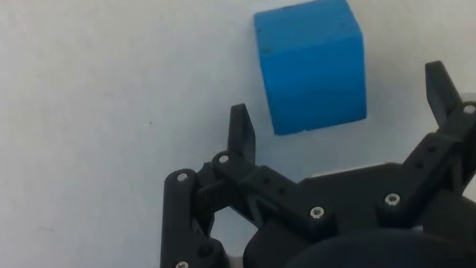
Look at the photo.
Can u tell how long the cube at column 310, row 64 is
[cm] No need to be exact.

6 cm

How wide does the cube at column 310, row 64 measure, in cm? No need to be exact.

5 cm

